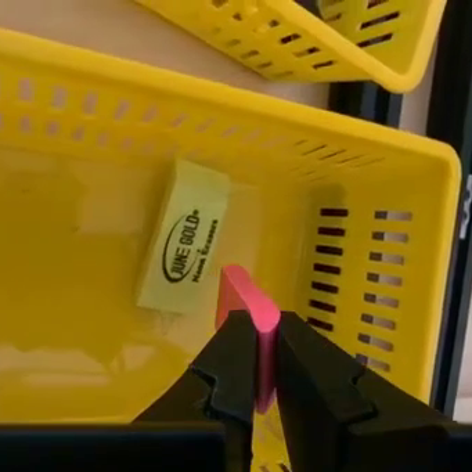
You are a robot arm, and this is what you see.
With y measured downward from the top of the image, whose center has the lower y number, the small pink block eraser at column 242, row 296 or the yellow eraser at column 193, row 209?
The yellow eraser

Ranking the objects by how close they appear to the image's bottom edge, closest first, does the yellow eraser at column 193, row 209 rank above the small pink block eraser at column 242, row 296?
No

